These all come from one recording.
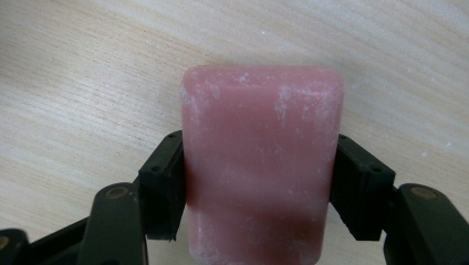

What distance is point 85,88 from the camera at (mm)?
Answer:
103 millimeters
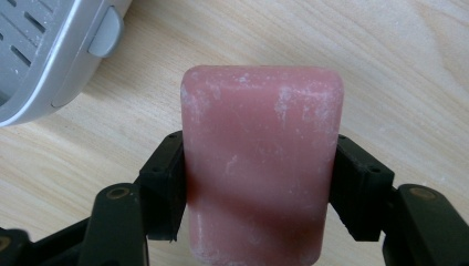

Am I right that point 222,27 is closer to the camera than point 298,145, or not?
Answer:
No
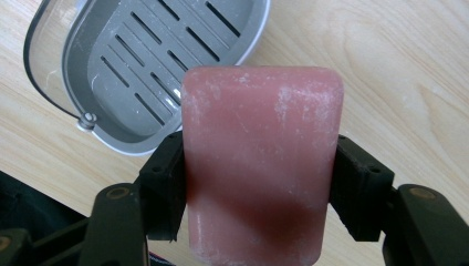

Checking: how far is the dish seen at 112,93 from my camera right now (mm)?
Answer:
147 millimeters
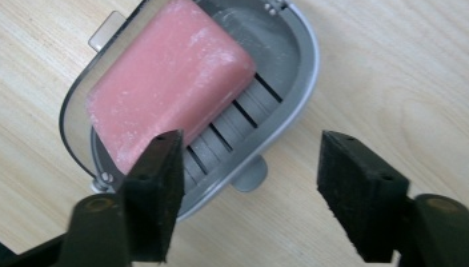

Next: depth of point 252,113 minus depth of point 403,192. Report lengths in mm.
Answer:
99 millimeters
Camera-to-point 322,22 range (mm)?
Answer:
171 millimeters
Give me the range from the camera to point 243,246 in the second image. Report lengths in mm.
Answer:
83 millimeters
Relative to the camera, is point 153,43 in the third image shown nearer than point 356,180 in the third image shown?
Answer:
No
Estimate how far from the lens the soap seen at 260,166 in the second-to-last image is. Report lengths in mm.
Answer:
77 millimeters
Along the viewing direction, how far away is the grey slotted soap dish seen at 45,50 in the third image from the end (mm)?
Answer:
83 millimeters
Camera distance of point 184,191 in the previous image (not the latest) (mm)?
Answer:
83 millimeters
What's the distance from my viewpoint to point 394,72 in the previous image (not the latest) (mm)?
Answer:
166 millimeters
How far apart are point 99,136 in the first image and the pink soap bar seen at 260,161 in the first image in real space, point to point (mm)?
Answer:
78 millimeters
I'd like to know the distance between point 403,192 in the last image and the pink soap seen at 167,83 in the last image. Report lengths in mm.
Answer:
117 millimeters
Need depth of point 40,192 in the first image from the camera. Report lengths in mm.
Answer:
119 millimeters
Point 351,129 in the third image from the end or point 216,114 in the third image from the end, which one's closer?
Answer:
Point 216,114 in the third image from the end
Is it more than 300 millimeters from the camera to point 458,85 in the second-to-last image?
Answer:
No
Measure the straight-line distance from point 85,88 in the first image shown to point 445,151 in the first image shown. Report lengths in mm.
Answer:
161 millimeters
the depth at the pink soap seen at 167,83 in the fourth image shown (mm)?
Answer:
150 millimeters
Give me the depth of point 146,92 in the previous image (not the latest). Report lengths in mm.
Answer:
141 millimeters
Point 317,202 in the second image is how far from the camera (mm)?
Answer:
78 millimeters
